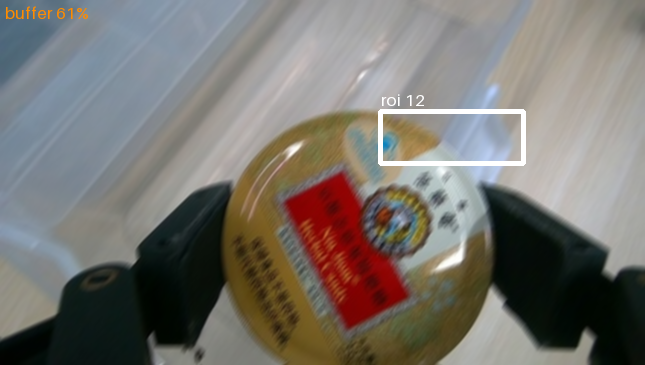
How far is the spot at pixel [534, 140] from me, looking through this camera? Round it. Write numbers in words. Twenty-five centimetres.
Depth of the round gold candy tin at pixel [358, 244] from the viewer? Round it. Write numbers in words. Eight centimetres.
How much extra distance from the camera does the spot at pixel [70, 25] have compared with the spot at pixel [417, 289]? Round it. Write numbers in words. Twenty-four centimetres.
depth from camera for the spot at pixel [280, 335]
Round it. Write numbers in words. Eight centimetres.
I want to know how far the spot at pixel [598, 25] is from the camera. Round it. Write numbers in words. Twenty-seven centimetres.
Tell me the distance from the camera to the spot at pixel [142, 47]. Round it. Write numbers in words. Thirty centimetres.
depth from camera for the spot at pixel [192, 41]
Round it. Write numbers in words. Thirty centimetres.
